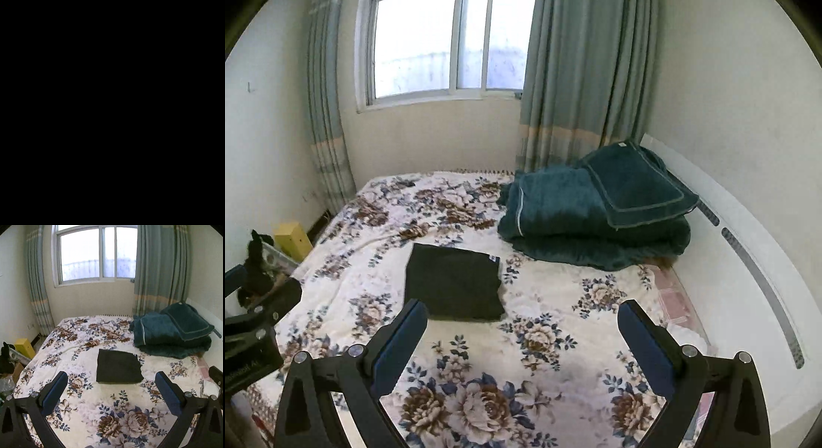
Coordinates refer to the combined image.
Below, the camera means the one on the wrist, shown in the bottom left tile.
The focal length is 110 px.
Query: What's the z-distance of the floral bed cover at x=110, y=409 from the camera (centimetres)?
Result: About 34.0 cm.
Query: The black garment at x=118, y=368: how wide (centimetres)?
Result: It measures about 18.9 cm.
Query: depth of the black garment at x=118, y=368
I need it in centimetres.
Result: Its depth is about 43.5 cm.
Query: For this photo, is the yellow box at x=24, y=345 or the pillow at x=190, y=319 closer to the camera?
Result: The pillow is nearer.
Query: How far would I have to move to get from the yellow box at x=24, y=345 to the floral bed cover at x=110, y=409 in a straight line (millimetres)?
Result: Around 952 mm, point to point.
